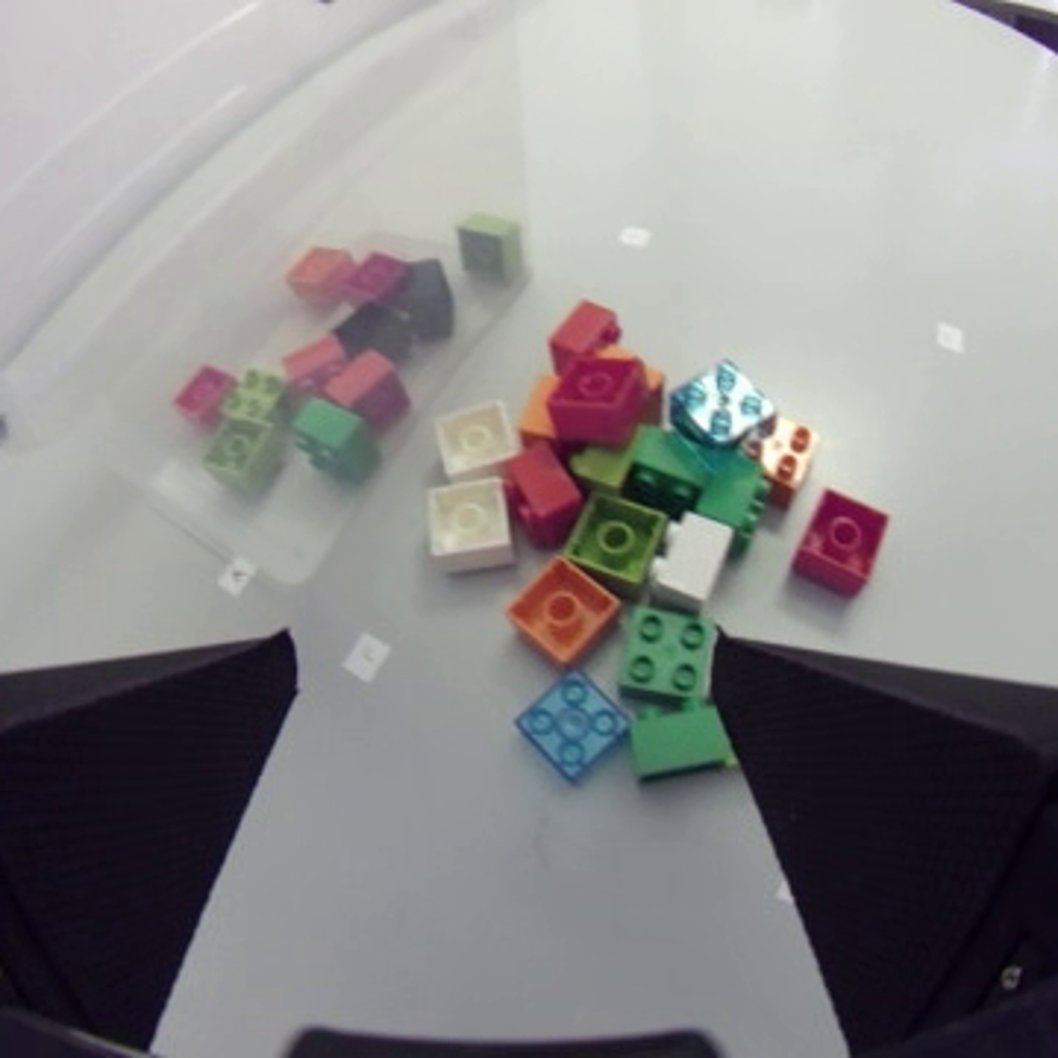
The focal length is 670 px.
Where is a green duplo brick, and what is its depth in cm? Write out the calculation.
Position in the image: (245, 456)
Edges: (231, 486), (264, 420)
Apparent size = √((264 - 231)² + (486 - 420)²) = 74 px
Actual size ≈ 2.7 cm
Depth = focal length · actual size / apparent size = 670 · 2.7 / 74 = 24.4 cm
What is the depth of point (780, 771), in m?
0.080
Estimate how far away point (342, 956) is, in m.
0.208
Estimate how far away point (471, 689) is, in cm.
25.9
